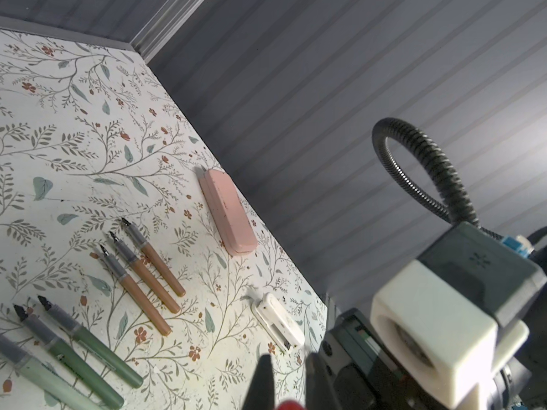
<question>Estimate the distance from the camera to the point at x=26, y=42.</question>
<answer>Approximately 0.42 metres.</answer>
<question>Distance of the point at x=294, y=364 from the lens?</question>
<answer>It's roughly 0.54 metres from the lens.</answer>
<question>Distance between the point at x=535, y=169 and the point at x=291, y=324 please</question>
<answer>Just about 0.59 metres.</answer>
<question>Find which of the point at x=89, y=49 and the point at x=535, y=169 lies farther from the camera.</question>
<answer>The point at x=535, y=169 is further away.</answer>
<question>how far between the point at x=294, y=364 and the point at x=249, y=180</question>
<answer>It's about 0.40 metres.</answer>
